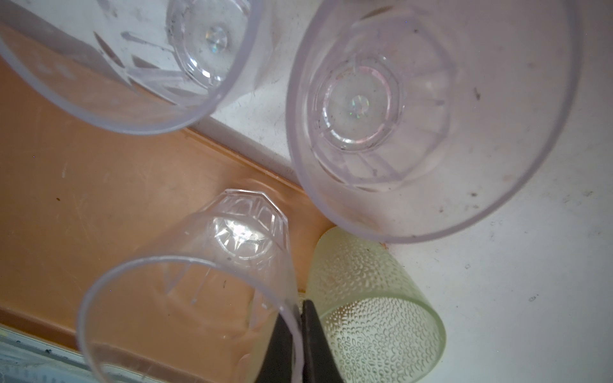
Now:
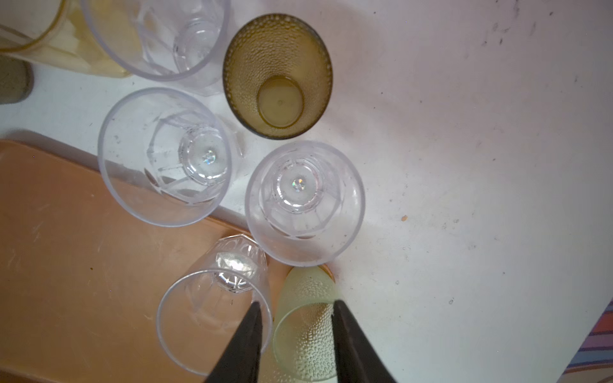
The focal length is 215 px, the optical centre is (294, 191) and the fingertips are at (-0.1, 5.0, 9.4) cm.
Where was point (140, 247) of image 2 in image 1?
[118, 178]
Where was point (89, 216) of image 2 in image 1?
[42, 123]
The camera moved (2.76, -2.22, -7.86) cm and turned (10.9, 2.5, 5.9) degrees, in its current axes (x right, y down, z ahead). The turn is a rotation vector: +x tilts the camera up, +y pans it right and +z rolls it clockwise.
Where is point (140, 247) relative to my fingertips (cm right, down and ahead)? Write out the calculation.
Match in image 1: (118, 178)
Lens distortion: small
With the camera's turn undone = (118, 178) rotated by (-10.9, -2.5, -5.9) degrees = (101, 239)
Parallax in x = 101 - 140 = -39 px
Pixels from centre = 101 - 294 = -193 px
Depth = (focal length * move right - pixels from centre * move ahead) / parallax = (215 * 2.76 - (-193) * (-7.86)) / (-39) = (593.4 - 1516.98) / (-39) = -923.58 / (-39) = 23.7 cm
Right of the camera ≈ -16.9 cm
Down from the camera ≈ 5.9 cm
Offset = (right, down, depth) - fingertips = (-16.9, 5.9, 23.7) - (-0.1, 5.0, 9.4) = (-16.8, 0.9, 14.3) cm
Is that point where the fingertips would close? no
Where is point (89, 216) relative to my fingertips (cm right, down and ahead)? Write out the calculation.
Match in image 1: (42, 123)
Lens distortion: small
With the camera's turn undone = (42, 123) rotated by (-10.9, -2.5, -5.9) degrees = (23, 190)
Parallax in x = 23 - 89 = -66 px
Pixels from centre = 23 - 294 = -271 px
Depth = (focal length * move right - pixels from centre * move ahead) / parallax = (215 * 2.76 - (-271) * (-7.86)) / (-66) = (593.4 - 2130.06) / (-66) = -1536.66 / (-66) = 23.3 cm
Right of the camera ≈ -22.2 cm
Down from the camera ≈ 2.5 cm
Offset = (right, down, depth) - fingertips = (-22.2, 2.5, 23.3) - (-0.1, 5.0, 9.4) = (-22.1, -2.5, 13.9) cm
Is that point where the fingertips would close? no
